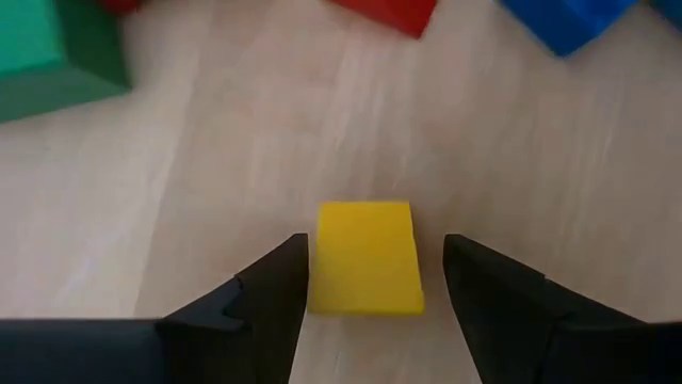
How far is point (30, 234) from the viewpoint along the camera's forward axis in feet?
0.401

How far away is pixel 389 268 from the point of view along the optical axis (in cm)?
9.8

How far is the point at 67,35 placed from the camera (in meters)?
0.094

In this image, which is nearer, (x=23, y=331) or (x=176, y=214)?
(x=23, y=331)

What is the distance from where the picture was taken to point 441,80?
4.58 inches

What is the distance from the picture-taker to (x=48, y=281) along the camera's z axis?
12.2cm

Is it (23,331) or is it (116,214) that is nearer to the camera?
(23,331)

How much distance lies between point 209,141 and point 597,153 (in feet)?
0.433

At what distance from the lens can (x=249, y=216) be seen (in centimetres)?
11.9

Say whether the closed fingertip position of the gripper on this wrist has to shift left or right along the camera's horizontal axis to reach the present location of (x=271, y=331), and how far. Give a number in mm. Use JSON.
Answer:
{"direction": "left", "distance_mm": 24}

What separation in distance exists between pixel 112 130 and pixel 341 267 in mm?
94

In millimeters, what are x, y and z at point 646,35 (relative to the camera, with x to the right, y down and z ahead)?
(100, -53, 113)

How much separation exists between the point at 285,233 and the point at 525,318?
7.8 centimetres

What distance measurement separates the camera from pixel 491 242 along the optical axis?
4.59 inches

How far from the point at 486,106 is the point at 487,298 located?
67 mm

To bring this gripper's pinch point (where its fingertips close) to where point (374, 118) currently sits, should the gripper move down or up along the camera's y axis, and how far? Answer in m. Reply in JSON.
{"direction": "up", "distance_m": 0.045}

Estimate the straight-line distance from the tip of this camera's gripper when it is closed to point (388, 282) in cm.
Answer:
1.5

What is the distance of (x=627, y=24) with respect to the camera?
0.114 metres

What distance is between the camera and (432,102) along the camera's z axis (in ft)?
0.382

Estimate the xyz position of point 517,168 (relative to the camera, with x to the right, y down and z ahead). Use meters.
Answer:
(0.059, -0.009, 0.116)

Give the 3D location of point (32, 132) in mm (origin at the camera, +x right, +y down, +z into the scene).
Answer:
(-111, -22, 122)

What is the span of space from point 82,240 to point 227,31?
0.295 ft

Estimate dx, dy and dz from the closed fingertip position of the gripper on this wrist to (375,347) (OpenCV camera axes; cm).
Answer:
(0.1, 3.3, 0.9)

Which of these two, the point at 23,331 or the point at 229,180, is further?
the point at 229,180

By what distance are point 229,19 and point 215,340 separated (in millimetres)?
110
